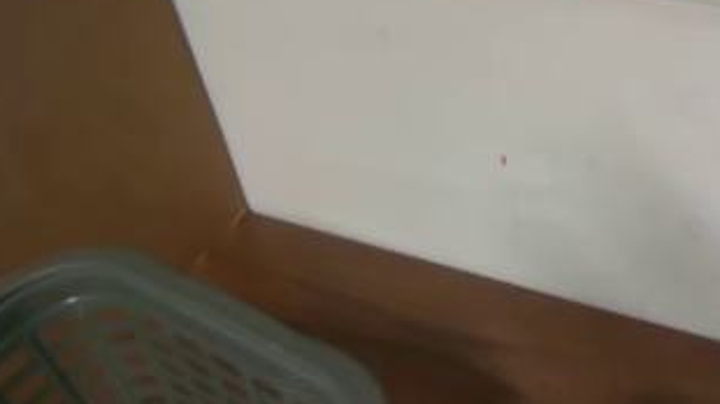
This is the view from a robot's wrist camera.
[INFO] the pale wall board at column 702, row 177 range from camera (centimetres): 59
[INFO] the grey perforated basket at column 191, row 386 z-depth (centimetres): 56
[INFO] point column 697, row 395 rearward offset from point column 63, row 272 (centimetres): 15
[INFO] point column 528, row 103 z distance from camera (centimetres): 64
[INFO] point-to-point distance point column 546, row 149–the grey perforated basket at column 191, row 386 (centimetres): 35
